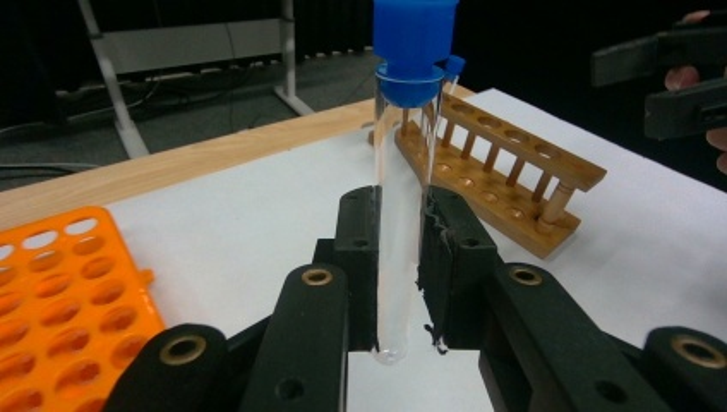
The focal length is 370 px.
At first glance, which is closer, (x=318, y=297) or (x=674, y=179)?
(x=318, y=297)

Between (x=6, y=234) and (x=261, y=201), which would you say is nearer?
(x=6, y=234)

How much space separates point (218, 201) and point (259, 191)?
4.0cm

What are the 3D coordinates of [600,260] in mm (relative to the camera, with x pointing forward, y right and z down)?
(341, 219, 49)

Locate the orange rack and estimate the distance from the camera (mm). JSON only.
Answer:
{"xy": [60, 301], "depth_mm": 204}

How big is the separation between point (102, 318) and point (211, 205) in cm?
16.1

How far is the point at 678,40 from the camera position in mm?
243

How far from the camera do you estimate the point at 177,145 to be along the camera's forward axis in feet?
5.044

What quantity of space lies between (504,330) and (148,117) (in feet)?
6.360

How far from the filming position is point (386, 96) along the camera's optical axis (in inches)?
2.55

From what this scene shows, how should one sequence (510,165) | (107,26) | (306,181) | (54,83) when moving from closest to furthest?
(306,181)
(510,165)
(107,26)
(54,83)

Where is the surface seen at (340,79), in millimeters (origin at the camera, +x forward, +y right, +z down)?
(2235, -140, -762)

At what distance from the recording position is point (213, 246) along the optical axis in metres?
0.308

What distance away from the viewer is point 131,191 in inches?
14.91

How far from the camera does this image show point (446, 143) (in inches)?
17.21

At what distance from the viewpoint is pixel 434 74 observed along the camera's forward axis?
6.2cm

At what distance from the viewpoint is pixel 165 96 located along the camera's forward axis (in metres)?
1.824

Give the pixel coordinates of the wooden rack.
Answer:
(506, 162)

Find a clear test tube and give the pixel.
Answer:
(398,206)

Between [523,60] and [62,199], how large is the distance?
119.1 centimetres
